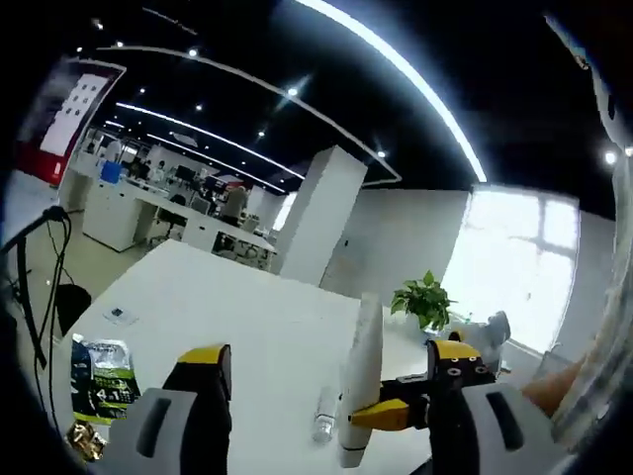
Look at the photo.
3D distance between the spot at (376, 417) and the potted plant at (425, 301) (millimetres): 1053
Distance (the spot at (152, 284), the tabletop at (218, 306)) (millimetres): 204
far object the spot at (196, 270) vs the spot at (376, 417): spot at (196, 270)
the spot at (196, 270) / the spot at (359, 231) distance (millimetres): 3443
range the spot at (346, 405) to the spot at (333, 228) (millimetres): 3028
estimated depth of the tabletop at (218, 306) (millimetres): 518
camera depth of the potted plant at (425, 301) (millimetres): 1035
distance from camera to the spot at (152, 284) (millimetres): 414
